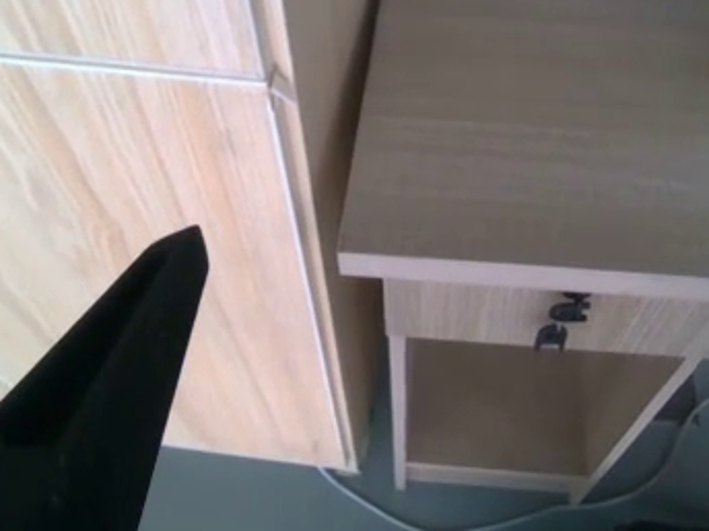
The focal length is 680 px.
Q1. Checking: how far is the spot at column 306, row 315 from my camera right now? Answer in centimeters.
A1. 65.1 centimeters

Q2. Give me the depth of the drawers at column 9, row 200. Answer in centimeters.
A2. 57.3 centimeters

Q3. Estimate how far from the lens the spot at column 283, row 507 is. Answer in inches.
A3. 43.1 inches

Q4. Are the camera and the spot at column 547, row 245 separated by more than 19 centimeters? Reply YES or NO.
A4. YES

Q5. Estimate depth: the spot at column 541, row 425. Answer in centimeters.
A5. 101.7 centimeters

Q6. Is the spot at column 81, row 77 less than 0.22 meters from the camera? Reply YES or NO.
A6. NO

